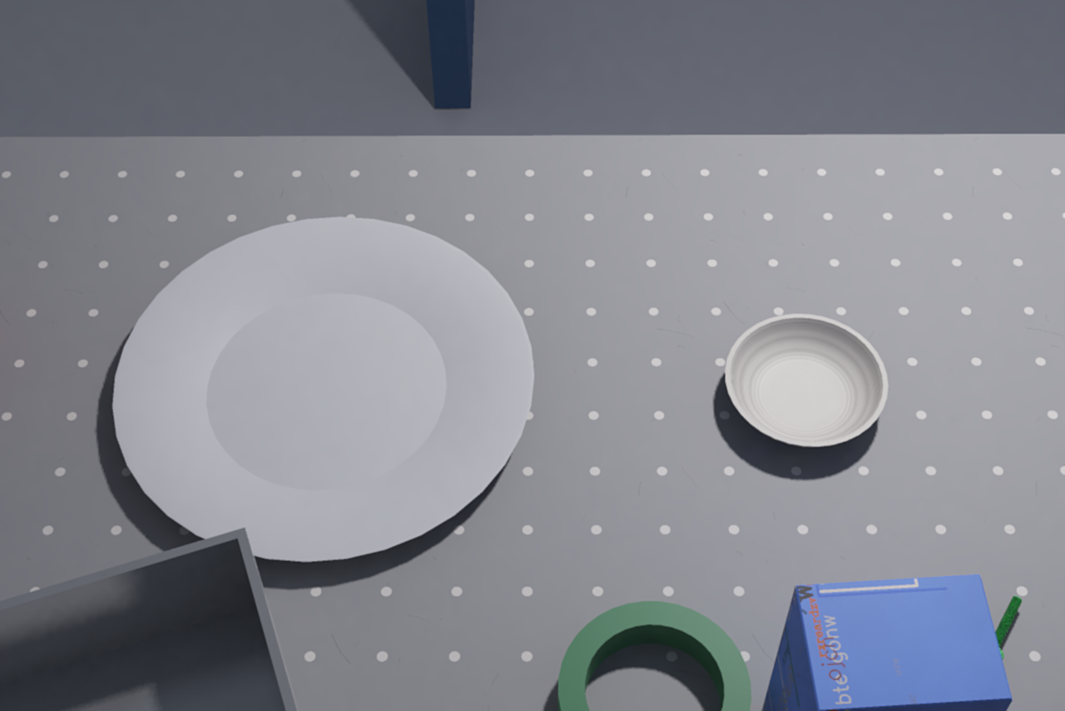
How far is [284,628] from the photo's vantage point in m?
0.913

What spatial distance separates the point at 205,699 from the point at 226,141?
43.1 centimetres

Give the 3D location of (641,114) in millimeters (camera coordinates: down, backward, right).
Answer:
(-347, -2288, 157)

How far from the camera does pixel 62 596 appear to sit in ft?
2.764

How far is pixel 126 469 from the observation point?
3.206 ft

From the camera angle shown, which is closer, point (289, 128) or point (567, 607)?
point (567, 607)

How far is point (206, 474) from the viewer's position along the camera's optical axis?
37.91 inches

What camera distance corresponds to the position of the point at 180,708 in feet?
2.891

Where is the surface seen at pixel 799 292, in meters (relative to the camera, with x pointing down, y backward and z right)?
(-0.042, -1.054, 0.178)

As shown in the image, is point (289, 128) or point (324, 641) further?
point (289, 128)

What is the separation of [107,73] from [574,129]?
0.698 m

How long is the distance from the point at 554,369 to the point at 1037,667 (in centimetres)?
34.1

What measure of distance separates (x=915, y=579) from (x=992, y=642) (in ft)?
0.150

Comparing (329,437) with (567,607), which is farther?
(329,437)

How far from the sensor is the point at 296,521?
0.941 m

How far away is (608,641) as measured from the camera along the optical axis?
0.884 m

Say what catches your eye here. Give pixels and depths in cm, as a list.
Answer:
- plate [324, 388]: 100.7 cm

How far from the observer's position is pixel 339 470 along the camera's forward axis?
97.1cm
